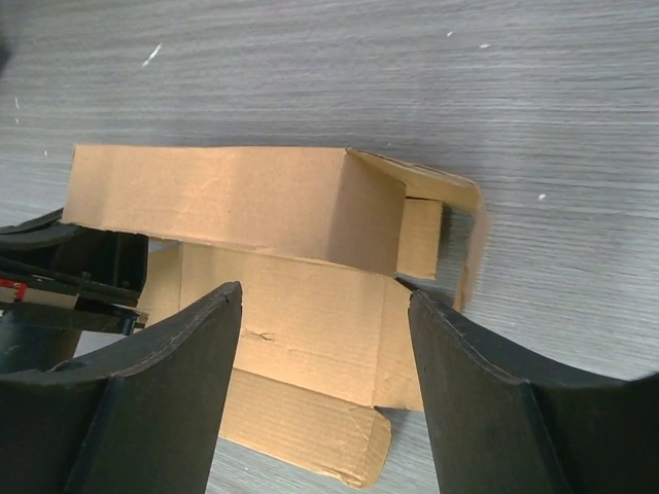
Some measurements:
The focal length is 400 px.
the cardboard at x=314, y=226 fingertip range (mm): 31
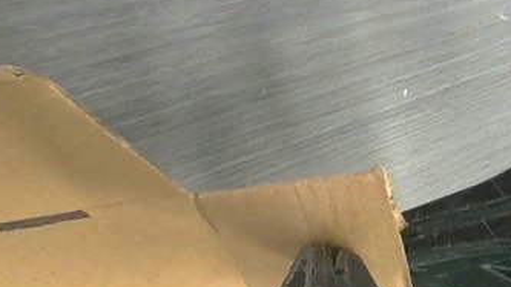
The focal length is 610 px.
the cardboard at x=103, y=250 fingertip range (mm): 65
